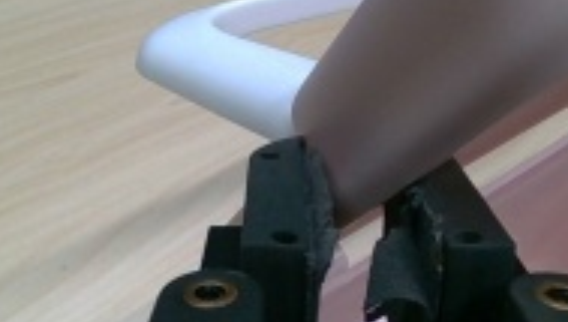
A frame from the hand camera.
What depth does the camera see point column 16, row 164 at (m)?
0.372
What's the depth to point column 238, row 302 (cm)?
7.1
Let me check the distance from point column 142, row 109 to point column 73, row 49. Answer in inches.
2.9
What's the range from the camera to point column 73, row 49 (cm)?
44.1
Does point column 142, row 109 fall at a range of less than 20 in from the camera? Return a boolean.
True
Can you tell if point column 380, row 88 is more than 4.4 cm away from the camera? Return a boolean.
True
